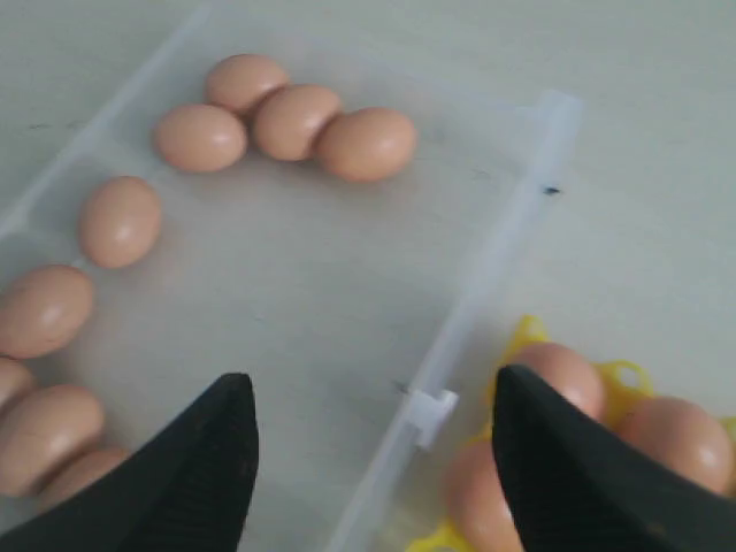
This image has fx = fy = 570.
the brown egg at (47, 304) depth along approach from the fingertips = 16.6 cm
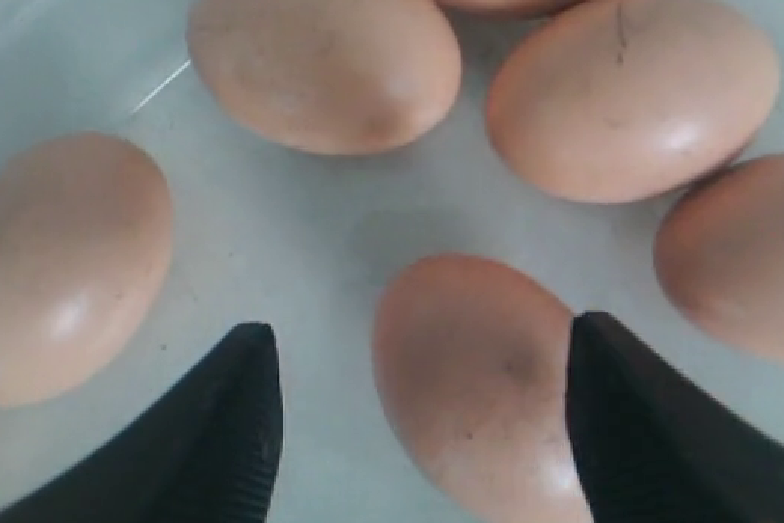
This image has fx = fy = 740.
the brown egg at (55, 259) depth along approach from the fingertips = 2.9 cm
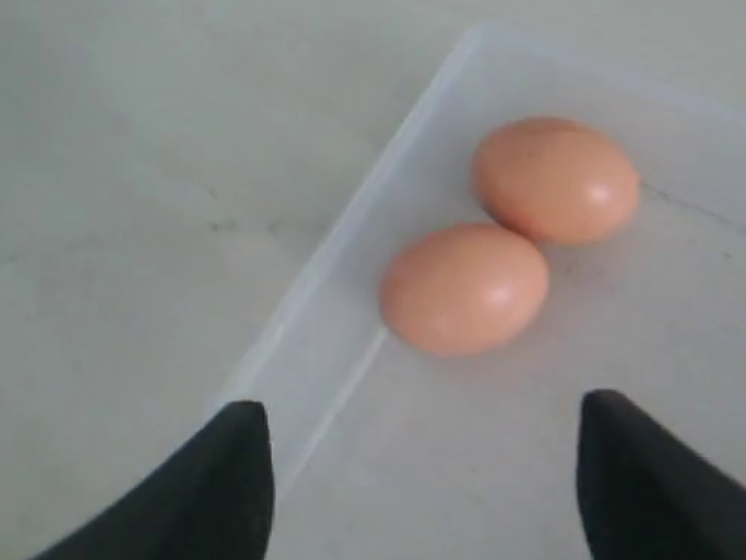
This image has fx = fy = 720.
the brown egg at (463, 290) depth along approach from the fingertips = 10.9 cm
